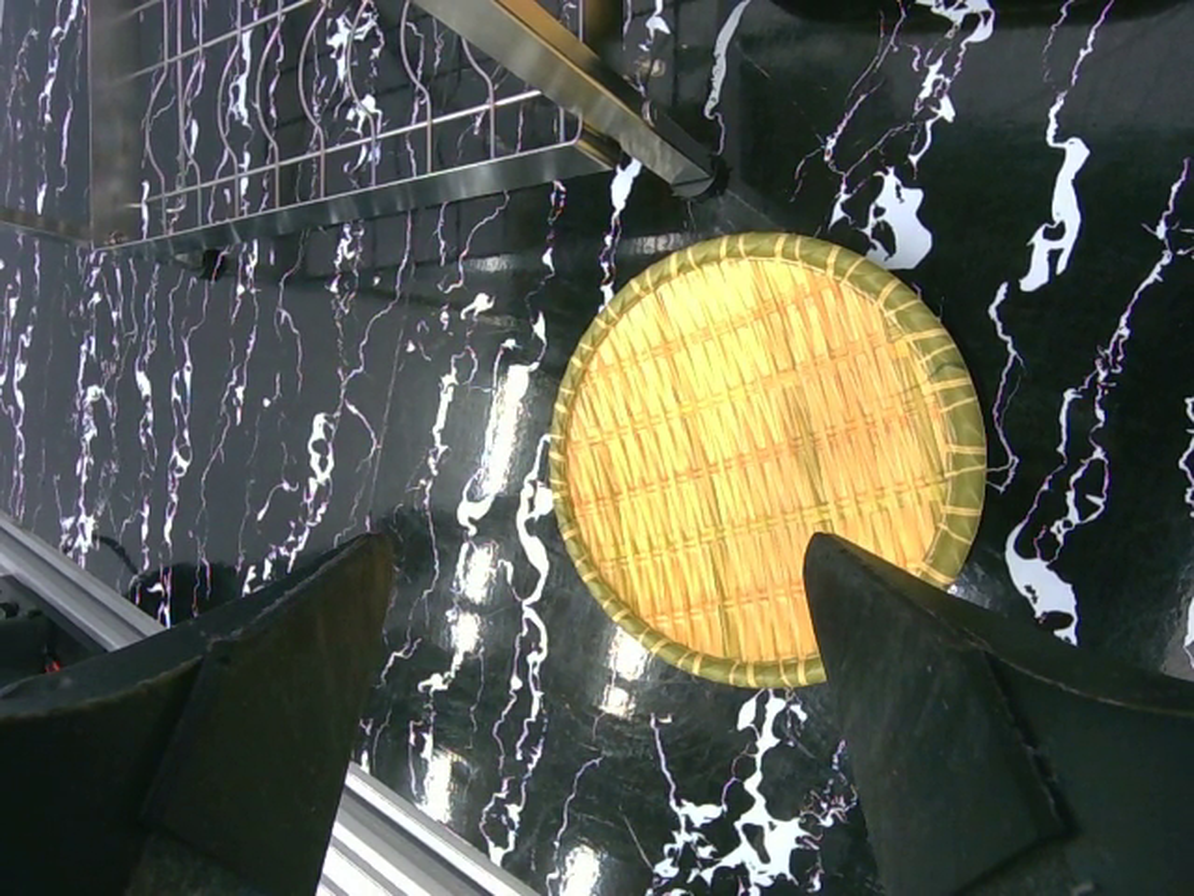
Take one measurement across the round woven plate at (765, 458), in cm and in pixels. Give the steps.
Actual size ≈ 17.7 cm
Edge pixels: (588, 586), (937, 320)
Size in pixels = √((937 - 588)² + (586 - 320)²) = 439 px
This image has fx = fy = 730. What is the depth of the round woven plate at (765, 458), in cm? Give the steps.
Distance from the camera = focal length × actual size / size in pixels = 730 × 17.7 / 439 = 29.4 cm
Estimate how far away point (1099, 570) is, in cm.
24.6
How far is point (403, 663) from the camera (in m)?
0.422
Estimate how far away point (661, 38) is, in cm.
32.7
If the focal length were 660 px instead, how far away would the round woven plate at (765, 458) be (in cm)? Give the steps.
Distance from the camera = focal length × actual size / size in pixels = 660 × 17.7 / 439 = 26.6 cm
